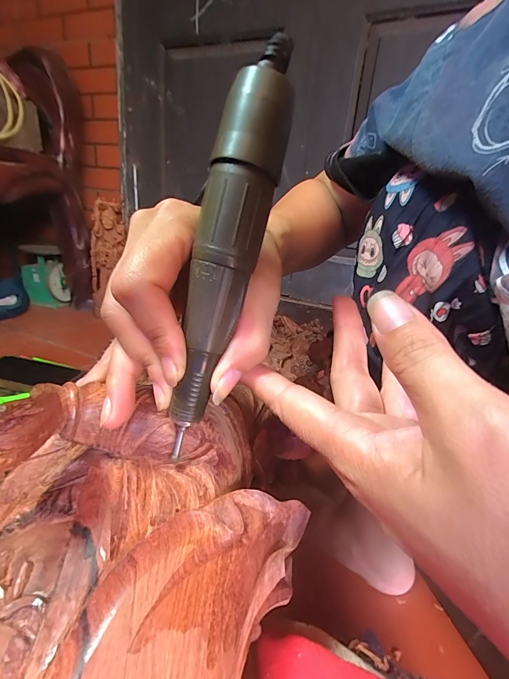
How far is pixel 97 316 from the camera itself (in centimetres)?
109.8

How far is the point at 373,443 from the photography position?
4.30 inches

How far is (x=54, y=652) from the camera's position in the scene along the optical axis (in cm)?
9.9

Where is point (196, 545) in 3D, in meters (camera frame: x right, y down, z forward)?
(-0.023, 0.080, 0.130)

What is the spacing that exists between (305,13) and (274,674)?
101.5 cm

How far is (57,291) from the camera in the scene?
1.130m

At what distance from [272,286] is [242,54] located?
3.119 feet

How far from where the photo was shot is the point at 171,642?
0.107 metres

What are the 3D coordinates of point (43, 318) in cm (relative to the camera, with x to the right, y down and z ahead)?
(-64.9, -6.4, 102.7)

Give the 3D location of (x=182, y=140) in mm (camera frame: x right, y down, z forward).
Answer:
(-212, -586, 981)

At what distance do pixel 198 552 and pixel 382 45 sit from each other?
95.1 cm

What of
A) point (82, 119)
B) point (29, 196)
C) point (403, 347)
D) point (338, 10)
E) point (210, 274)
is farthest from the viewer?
point (82, 119)

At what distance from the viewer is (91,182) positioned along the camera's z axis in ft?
3.418

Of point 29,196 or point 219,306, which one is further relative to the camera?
point 29,196

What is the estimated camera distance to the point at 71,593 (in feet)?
0.367

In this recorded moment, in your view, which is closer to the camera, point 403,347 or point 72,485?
point 403,347

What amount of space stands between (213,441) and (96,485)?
0.178 feet

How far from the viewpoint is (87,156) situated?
1004 mm

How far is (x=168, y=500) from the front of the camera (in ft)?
0.479

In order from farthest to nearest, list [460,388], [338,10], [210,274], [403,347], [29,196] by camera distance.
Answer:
[29,196], [338,10], [210,274], [403,347], [460,388]

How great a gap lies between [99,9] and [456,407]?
1.050 meters

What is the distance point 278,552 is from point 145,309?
125mm

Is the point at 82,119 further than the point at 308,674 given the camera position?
Yes
